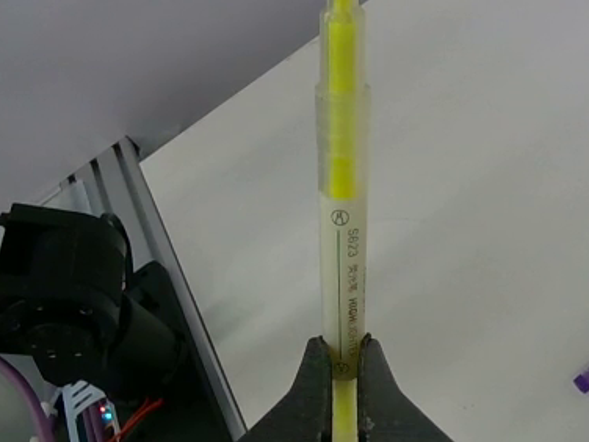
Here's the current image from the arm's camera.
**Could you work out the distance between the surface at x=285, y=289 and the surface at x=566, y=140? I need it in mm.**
About 226 mm.

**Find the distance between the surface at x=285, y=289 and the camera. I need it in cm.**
About 45.3 cm.

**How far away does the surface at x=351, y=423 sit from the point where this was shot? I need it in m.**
About 0.130 m.

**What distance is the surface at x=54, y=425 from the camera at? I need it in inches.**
About 18.8 in.

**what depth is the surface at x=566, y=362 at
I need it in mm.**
About 323 mm.

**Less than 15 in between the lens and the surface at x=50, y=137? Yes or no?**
No.

